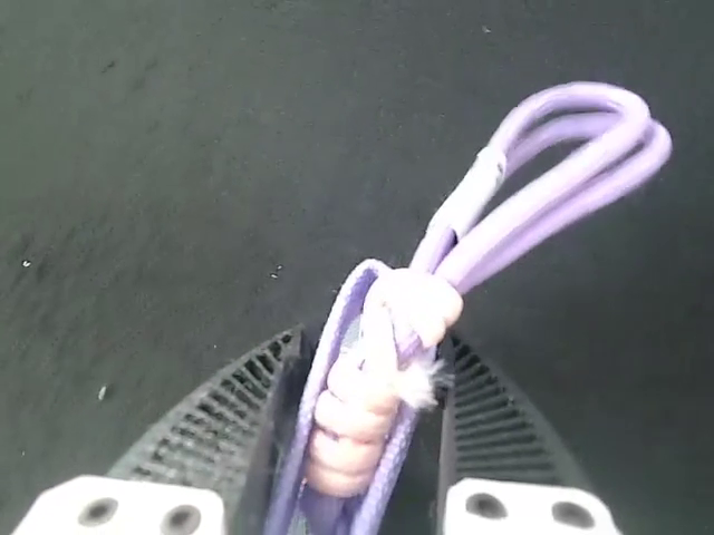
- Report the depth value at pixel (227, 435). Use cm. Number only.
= 9.3
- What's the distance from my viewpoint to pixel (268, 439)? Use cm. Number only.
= 9.8
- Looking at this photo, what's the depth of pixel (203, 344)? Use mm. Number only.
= 337
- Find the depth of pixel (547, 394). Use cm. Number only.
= 28.1
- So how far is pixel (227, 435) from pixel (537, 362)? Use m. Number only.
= 0.231
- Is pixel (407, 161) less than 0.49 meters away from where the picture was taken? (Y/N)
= Y
